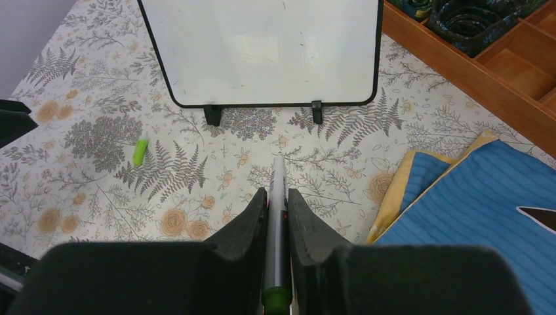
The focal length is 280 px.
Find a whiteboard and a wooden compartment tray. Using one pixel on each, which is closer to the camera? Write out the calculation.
Whiteboard: at (250, 52), depth ≈ 36.4 cm
Wooden compartment tray: at (491, 75), depth ≈ 32.9 cm
Depths: 32.9 < 36.4
Closer to the camera: wooden compartment tray
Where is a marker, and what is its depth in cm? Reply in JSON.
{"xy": [277, 296], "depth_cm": 8.0}
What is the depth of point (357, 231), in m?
0.34
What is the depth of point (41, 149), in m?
0.50
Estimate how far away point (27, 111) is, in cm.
28.4
